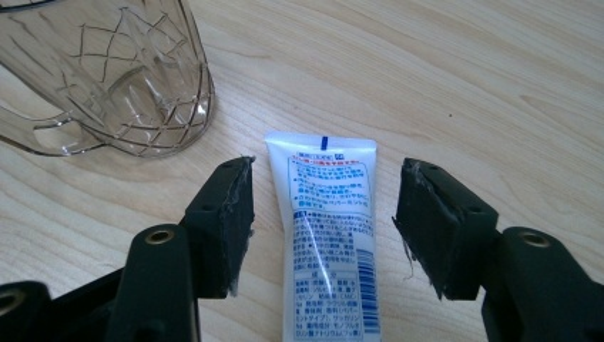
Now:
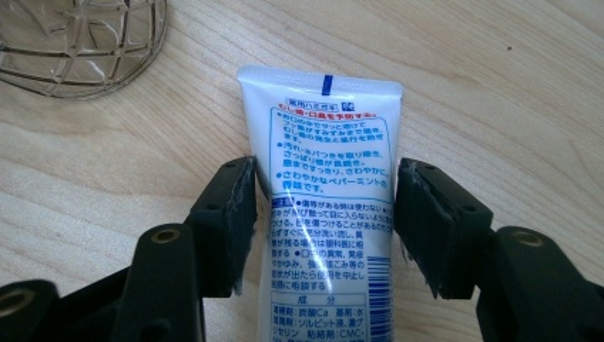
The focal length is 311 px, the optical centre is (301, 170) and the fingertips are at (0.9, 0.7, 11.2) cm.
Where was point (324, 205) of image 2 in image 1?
[326, 216]
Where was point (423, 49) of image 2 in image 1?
[390, 118]
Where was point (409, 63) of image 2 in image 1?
[381, 127]
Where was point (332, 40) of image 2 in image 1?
[326, 114]
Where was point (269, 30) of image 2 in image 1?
[283, 109]
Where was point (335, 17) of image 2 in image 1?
[328, 100]
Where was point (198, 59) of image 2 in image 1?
[235, 129]
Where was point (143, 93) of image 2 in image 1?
[197, 153]
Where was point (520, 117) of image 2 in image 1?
[463, 161]
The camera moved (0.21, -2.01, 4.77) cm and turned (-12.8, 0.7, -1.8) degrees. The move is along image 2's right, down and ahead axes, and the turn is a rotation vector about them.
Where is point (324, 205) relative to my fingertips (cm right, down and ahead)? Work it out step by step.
In image 1: (326, 216)
Lens distortion: small
Corrected for the turn = (326, 216) rotated by (12.8, -0.7, 1.8) degrees = (322, 147)
Parallax in y = 147 - 205 = -58 px
Pixels from centre = 147 - 170 = -23 px
Depth = (focal length × move down - pixels from centre × move ahead) / parallax = (311 × (-2.01) - (-23) × 4.77) / (-58) = (-625.11 - (-109.71)) / (-58) = -515.4 / (-58) = 8.9 cm
Right of the camera = (x - centre x) × depth / focal length = (324 - 301) × 8.9 / 311 = 0.7 cm
Down from the camera = (y - centre y) × depth / focal length = (205 - 170) × 8.9 / 311 = 1.0 cm
Offset = (right, down, depth) - fingertips = (0.7, 1.0, 8.9) - (0.9, 0.7, 11.2) = (-0.2, 0.3, -2.3) cm
Between the fingers? yes
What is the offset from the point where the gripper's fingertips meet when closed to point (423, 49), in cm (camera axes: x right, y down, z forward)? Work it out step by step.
In image 1: (390, 118)
Lens distortion: small
Corrected for the turn = (390, 118) rotated by (12.8, -0.7, 1.8) degrees = (394, 46)
Parallax in x = 394 - 423 = -29 px
Pixels from centre = 394 - 301 = 93 px
Depth = (focal length × move right - pixels from centre × move ahead) / parallax = (311 × 0.21 - 93 × 4.77) / (-29) = (65.31 - 443.61) / (-29) = -378.3 / (-29) = 13.0 cm
Right of the camera = (x - centre x) × depth / focal length = (423 - 301) × 13.0 / 311 = 5.1 cm
Down from the camera = (y - centre y) × depth / focal length = (49 - 170) × 13.0 / 311 = -5.1 cm
Offset = (right, down, depth) - fingertips = (5.1, -5.1, 13.0) - (0.9, 0.7, 11.2) = (4.2, -5.8, 1.8) cm
Between the fingers? no
